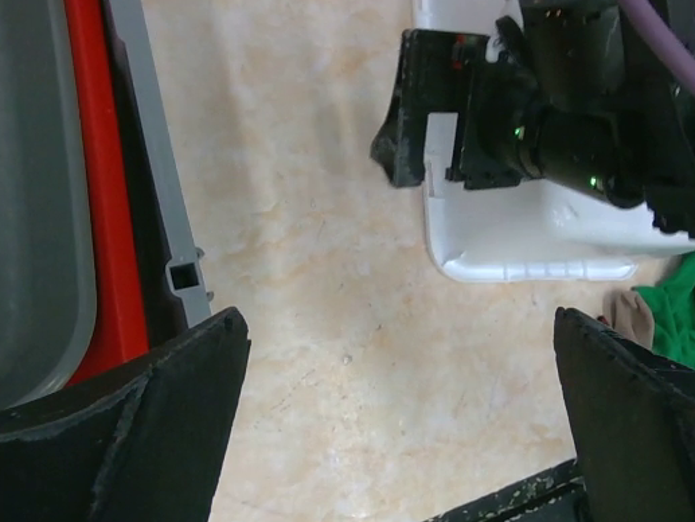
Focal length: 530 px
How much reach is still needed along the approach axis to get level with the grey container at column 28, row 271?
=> The grey container at column 28, row 271: 3.6 inches.
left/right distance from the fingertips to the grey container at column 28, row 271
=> Around 7.9 inches to the left.
